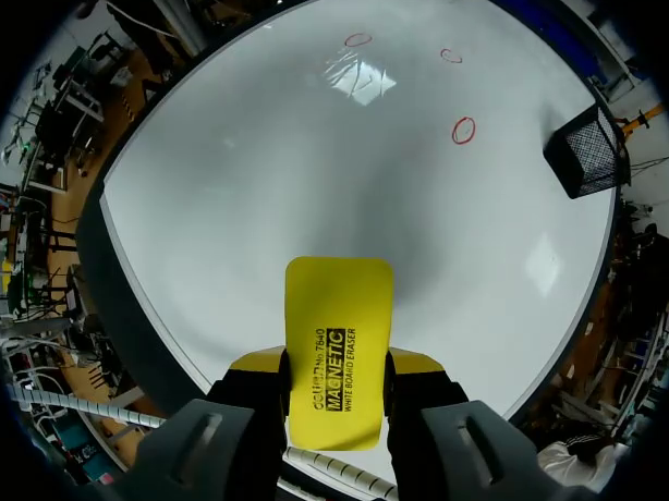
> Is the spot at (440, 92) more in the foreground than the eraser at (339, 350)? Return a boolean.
false
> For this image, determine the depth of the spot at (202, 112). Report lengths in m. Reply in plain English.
Looking through the camera, the spot at (202, 112) is about 0.189 metres away.
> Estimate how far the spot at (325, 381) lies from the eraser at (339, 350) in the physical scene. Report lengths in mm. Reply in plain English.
Measured point to point, the eraser at (339, 350) and the spot at (325, 381) are 16 millimetres apart.
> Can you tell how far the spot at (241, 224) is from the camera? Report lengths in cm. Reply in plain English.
The spot at (241, 224) sits 17.8 centimetres from the camera.
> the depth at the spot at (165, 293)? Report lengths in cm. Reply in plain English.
Relative to the camera, the spot at (165, 293) sits at a depth of 18.0 centimetres.
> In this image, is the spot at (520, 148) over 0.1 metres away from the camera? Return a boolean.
true
